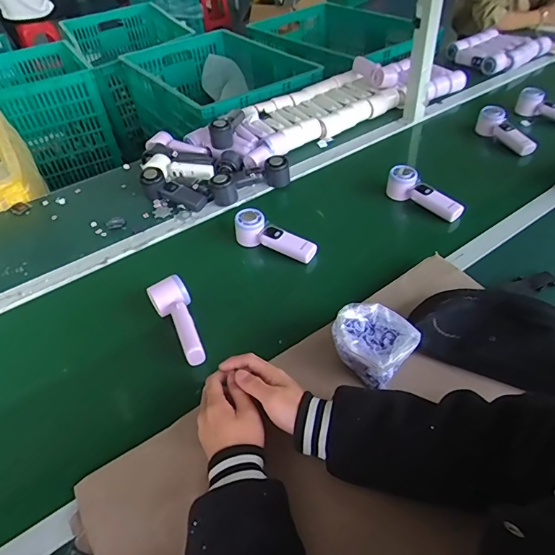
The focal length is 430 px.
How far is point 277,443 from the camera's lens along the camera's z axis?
1.634ft

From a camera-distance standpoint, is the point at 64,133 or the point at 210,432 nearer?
the point at 210,432

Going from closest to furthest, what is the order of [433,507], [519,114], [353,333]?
[433,507]
[353,333]
[519,114]

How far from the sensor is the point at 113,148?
1.682 meters

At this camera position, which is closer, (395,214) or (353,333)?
(353,333)

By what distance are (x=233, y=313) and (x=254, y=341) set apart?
7.4 cm

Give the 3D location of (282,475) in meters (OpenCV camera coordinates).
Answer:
(0.005, 0.226, 0.486)

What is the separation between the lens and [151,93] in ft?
4.702

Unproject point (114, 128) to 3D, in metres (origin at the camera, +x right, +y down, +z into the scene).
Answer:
(-0.661, -0.603, 1.725)

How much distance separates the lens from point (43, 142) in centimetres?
153.2

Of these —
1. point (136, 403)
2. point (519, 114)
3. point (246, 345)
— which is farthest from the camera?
point (519, 114)

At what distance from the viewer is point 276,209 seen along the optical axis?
3.407 ft

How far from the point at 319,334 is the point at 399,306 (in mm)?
156

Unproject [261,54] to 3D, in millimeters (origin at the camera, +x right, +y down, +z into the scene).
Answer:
(-59, -808, 1542)

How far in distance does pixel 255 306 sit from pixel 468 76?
3.465 feet

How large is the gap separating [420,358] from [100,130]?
4.872 feet

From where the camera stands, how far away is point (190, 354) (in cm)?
62.1

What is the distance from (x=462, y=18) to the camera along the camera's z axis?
174.1 cm

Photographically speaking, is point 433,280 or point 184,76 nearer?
point 433,280

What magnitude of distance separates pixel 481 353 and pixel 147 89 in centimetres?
136.1

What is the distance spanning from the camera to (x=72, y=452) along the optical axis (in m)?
0.645

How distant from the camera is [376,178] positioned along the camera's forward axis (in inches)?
42.25

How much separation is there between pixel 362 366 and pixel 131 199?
26.18 inches
